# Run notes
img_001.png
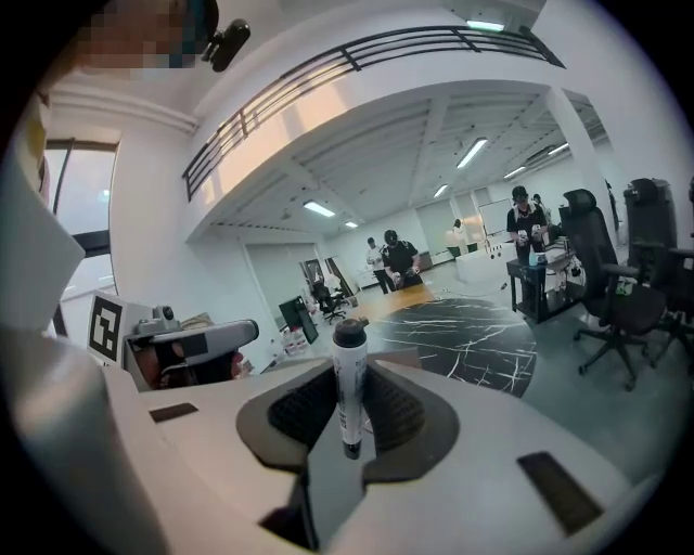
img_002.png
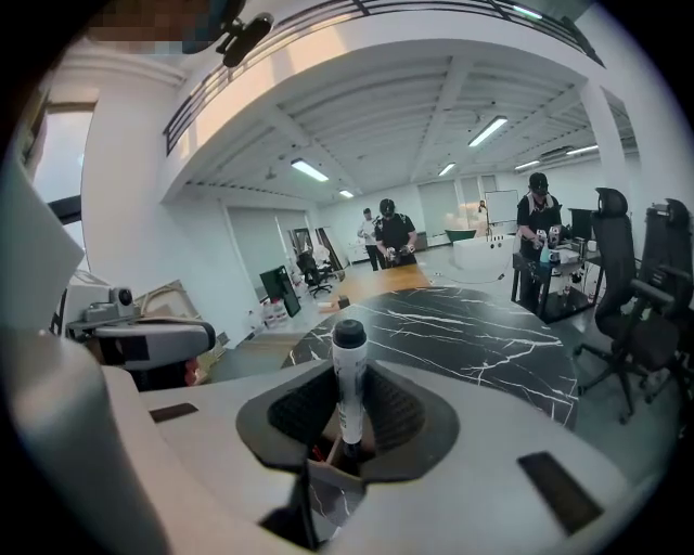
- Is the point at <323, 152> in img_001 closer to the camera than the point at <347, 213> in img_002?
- Yes
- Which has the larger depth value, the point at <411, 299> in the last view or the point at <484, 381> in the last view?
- The point at <411, 299> in the last view
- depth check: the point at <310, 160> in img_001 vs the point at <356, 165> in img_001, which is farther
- The point at <356, 165> in img_001
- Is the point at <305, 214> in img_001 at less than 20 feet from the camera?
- Yes
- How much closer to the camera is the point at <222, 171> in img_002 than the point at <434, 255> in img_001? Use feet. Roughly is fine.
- 11 feet
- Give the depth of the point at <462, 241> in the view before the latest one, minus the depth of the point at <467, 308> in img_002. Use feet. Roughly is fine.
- 14 feet
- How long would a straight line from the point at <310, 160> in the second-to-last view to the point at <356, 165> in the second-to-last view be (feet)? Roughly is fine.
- 3 feet
